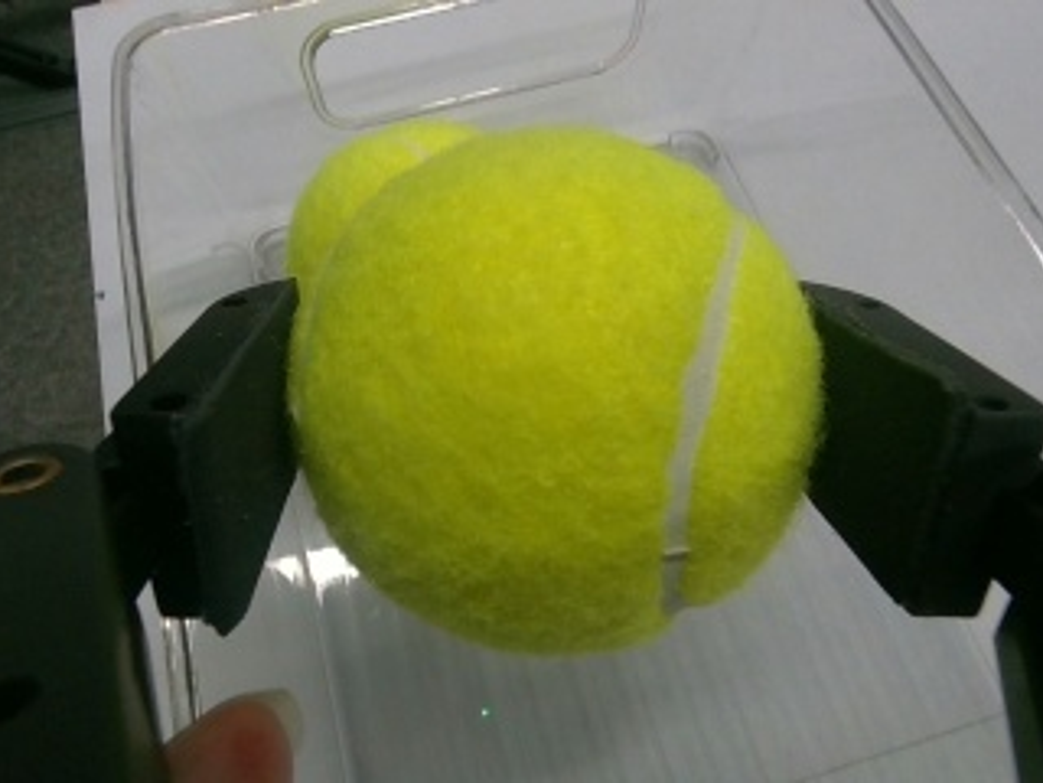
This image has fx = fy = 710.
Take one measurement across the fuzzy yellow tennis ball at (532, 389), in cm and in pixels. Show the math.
Physical span ~ 6.8 cm
Edge pixels: (291, 389), (819, 389)
Apparent span = 819 - 291 = 528 px
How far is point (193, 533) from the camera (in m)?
0.077
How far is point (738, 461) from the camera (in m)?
0.081
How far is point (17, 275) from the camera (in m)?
0.995
